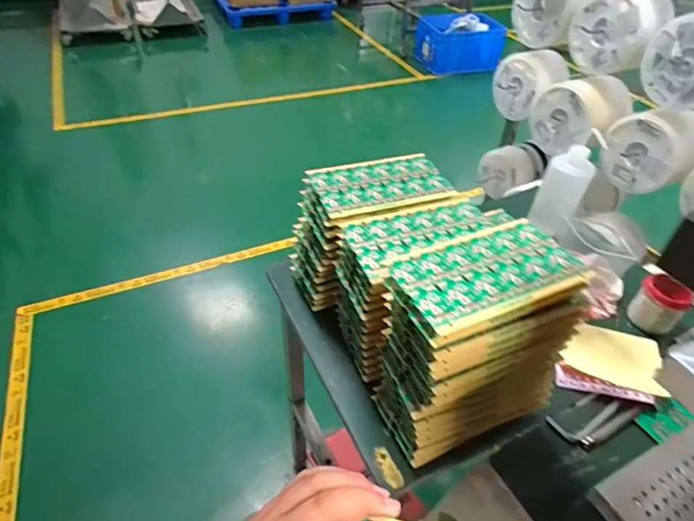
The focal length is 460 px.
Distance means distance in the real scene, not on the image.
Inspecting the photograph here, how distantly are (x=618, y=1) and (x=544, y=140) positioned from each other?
0.334 metres

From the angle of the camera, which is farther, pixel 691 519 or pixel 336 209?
pixel 336 209

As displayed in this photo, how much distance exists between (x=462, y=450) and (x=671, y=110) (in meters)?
0.886

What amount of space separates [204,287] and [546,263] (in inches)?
60.89

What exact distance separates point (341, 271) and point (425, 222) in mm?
116

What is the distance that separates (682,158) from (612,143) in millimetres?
142

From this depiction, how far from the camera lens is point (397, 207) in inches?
22.41

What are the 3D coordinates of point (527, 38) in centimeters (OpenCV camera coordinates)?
(48.8, -60.0, 123.9)

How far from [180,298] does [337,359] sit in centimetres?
126.5

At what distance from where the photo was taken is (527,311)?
408 mm

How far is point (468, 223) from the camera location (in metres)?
0.545

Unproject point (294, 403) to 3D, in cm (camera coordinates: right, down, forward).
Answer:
(-11.6, 31.5, 101.1)

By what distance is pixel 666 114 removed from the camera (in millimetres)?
982

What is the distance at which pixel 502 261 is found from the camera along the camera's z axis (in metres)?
0.438

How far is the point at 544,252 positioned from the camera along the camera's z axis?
44.9 cm

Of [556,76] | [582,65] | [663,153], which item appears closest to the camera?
[663,153]

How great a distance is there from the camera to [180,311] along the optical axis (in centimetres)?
172.1

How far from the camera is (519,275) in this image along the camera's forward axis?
1.389ft

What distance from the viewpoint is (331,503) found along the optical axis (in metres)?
0.300

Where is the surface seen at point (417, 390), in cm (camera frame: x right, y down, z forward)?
(6.9, 12.6, 44.6)

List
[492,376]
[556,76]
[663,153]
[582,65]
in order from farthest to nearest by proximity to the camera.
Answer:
[556,76]
[582,65]
[663,153]
[492,376]

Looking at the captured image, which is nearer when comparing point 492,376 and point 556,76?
point 492,376

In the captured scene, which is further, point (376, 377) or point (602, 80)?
point (602, 80)
